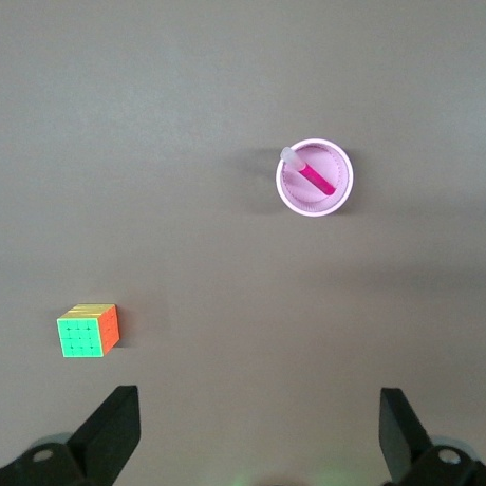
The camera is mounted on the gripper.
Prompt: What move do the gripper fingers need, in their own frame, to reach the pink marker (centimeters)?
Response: 2.1 centimetres right, 14.3 centimetres up and 31.7 centimetres forward

